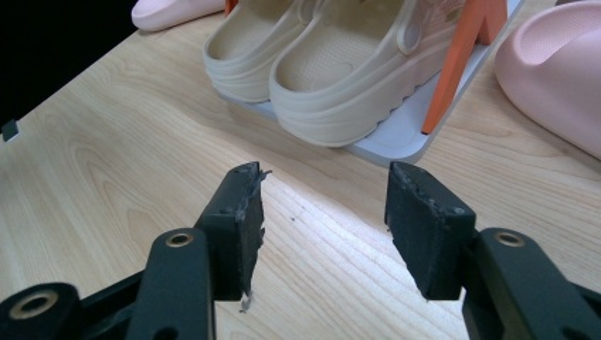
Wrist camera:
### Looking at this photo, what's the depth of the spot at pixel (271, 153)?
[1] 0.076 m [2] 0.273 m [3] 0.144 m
[2]

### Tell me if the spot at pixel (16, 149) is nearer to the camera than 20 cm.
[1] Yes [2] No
[2]

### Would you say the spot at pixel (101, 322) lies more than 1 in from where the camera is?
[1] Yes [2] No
[1]

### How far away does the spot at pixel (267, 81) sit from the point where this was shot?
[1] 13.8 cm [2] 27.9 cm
[2]

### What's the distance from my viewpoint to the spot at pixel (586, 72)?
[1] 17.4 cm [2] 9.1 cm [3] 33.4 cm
[1]

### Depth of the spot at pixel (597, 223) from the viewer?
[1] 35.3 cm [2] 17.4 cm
[2]

